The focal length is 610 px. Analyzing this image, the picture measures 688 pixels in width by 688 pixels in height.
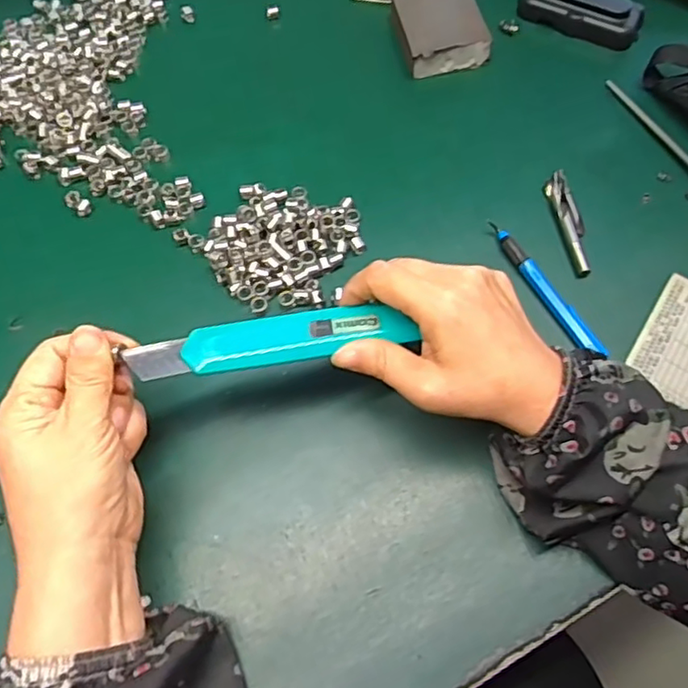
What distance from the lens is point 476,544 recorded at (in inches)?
13.52

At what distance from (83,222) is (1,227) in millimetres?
53

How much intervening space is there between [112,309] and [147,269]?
0.111 ft

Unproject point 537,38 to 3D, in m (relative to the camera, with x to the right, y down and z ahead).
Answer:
(0.170, -0.270, 0.494)

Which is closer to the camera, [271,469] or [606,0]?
[271,469]

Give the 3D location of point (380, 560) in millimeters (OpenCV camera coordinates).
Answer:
(21, 114, 345)

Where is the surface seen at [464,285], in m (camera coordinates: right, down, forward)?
(0.059, -0.029, 0.293)

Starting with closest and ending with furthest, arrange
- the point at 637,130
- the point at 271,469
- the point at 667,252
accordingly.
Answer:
1. the point at 271,469
2. the point at 667,252
3. the point at 637,130

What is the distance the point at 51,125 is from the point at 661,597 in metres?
0.501

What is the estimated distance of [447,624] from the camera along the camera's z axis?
0.331m

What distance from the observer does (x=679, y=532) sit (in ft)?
0.955

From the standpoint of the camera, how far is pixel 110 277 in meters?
0.426

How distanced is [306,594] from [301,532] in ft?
0.098

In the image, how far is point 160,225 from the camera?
0.434 metres

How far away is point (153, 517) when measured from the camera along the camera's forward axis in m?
0.360

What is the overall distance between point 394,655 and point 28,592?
0.555ft

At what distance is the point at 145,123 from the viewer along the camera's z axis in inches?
18.62

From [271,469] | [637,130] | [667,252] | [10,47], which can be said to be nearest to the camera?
[271,469]

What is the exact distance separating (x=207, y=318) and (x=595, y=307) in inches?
10.05

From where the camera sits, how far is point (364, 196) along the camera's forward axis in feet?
1.434

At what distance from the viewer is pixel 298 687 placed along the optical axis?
32.6 centimetres

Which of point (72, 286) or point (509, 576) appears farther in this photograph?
point (72, 286)

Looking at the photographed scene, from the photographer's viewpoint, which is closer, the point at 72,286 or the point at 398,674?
the point at 398,674
